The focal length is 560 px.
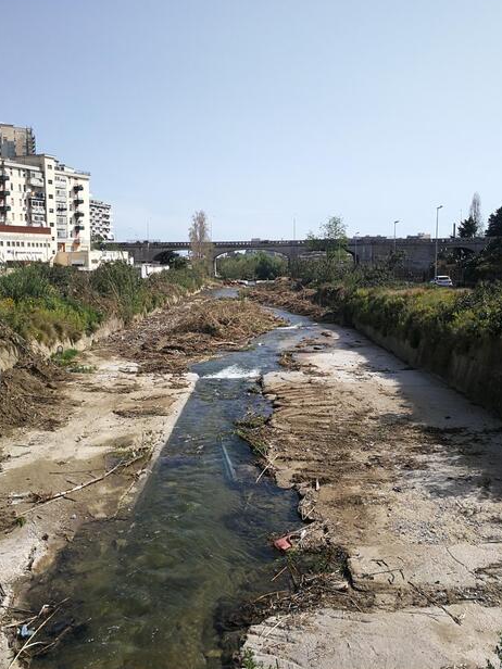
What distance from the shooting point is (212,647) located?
755 cm

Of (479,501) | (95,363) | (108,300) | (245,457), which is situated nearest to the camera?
(479,501)

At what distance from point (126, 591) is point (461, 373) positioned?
54.1 ft

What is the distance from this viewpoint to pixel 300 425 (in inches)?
681

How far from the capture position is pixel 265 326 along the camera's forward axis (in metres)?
44.1

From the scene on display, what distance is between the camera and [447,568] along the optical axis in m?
9.05

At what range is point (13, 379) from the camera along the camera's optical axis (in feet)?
62.9

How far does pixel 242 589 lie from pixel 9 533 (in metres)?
4.64

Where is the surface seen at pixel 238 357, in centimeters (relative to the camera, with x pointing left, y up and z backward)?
(70, -131, -3107)

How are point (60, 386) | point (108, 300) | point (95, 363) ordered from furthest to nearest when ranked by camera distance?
point (108, 300) → point (95, 363) → point (60, 386)

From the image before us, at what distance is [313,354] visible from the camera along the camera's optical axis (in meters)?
31.0

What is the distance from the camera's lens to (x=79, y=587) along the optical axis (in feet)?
29.2

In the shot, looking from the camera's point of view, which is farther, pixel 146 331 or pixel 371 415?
pixel 146 331

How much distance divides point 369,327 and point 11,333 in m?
24.0

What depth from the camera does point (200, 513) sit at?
11621 millimetres

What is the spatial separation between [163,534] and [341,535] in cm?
336

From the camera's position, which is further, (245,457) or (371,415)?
(371,415)

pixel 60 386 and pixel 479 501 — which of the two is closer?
pixel 479 501

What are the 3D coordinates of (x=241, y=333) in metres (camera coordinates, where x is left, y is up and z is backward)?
(0.64, 0.03, -38.53)

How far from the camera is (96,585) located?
29.4ft

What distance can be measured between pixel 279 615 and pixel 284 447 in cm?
734

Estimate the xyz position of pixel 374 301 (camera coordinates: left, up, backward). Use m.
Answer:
(-8.71, 2.34, -39.37)

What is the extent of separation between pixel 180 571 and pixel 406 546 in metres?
3.92
